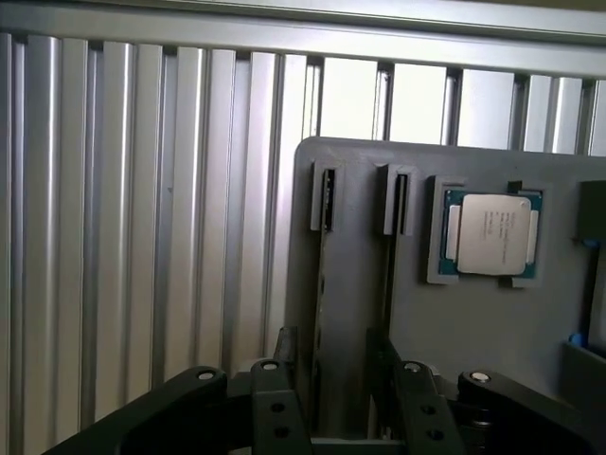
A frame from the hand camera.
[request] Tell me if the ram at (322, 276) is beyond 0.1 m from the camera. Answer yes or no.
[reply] yes
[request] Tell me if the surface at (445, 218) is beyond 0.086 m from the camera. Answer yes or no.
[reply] yes
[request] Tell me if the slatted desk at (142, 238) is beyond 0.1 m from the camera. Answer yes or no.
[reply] yes
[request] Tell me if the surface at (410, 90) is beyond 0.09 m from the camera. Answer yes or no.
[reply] yes
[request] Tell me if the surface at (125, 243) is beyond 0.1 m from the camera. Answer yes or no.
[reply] yes
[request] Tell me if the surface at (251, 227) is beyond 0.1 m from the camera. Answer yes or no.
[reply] yes
